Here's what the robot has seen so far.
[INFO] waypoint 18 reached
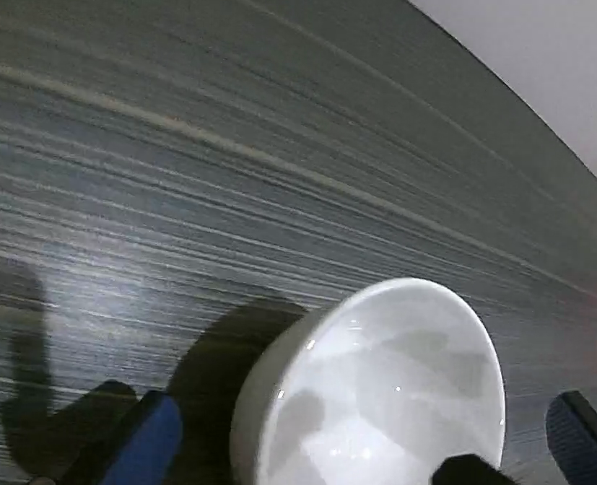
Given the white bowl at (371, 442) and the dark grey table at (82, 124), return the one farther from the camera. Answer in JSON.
{"estimate": "white bowl"}

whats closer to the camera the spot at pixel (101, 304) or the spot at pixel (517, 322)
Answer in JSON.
{"estimate": "spot at pixel (101, 304)"}

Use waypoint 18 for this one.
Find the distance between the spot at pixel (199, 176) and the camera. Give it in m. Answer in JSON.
{"estimate_m": 0.157}

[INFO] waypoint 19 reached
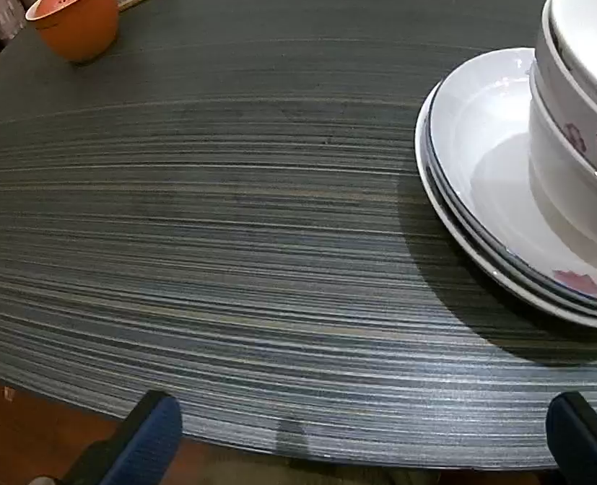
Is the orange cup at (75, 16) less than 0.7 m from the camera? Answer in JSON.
{"estimate": true}

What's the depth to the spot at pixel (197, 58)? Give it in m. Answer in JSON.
{"estimate_m": 0.335}

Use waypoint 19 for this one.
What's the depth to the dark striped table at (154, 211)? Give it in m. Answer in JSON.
{"estimate_m": 0.253}

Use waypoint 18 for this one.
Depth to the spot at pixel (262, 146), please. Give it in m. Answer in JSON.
{"estimate_m": 0.174}

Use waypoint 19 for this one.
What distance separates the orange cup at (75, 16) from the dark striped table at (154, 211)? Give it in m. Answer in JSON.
{"estimate_m": 0.224}

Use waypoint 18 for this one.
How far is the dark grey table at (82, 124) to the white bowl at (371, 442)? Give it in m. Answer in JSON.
{"estimate_m": 0.155}

